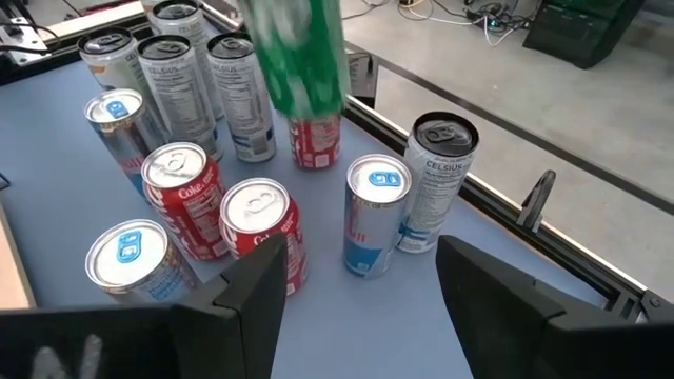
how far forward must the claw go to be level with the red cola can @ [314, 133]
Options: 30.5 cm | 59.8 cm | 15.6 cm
30.5 cm
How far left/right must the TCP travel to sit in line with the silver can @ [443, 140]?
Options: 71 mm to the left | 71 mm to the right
71 mm to the right
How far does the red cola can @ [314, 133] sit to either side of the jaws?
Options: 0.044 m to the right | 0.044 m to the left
0.044 m to the left
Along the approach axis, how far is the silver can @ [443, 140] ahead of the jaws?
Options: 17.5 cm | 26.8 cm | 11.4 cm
17.5 cm
